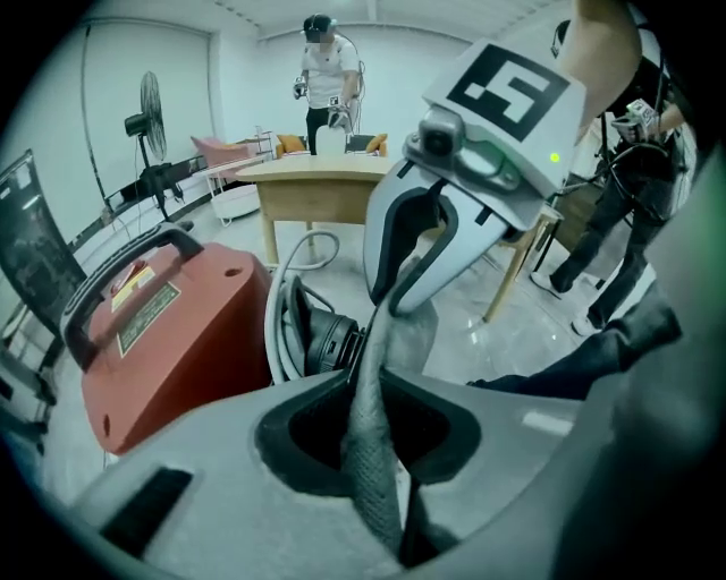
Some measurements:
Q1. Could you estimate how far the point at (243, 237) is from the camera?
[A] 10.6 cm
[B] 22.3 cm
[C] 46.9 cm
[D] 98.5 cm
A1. [D] 98.5 cm

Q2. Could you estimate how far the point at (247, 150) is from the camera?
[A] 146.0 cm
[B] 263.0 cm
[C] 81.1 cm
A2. [A] 146.0 cm

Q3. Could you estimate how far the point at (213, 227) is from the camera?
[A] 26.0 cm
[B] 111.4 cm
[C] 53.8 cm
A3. [B] 111.4 cm

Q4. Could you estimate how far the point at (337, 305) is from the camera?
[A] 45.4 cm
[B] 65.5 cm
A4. [B] 65.5 cm

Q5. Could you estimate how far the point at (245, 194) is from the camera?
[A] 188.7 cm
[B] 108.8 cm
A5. [B] 108.8 cm

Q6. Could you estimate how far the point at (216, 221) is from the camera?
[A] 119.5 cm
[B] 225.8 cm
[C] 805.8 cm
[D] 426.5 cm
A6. [A] 119.5 cm

